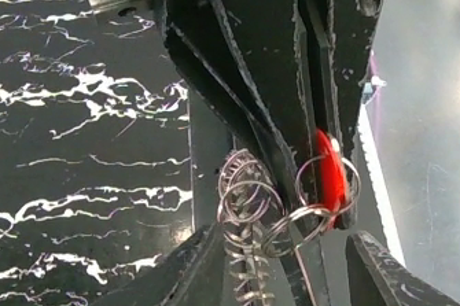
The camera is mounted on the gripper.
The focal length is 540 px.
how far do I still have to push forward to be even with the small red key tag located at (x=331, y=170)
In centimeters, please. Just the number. 1.4
